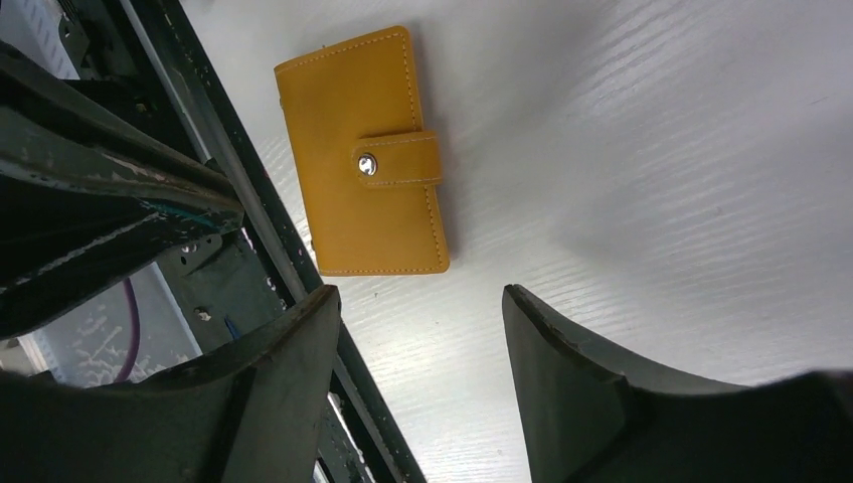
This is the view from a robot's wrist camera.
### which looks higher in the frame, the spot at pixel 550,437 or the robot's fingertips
the robot's fingertips

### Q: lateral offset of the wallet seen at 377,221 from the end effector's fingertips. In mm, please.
left: 20 mm

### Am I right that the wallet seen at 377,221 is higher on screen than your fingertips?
yes

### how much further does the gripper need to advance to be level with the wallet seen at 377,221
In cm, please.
5.1 cm

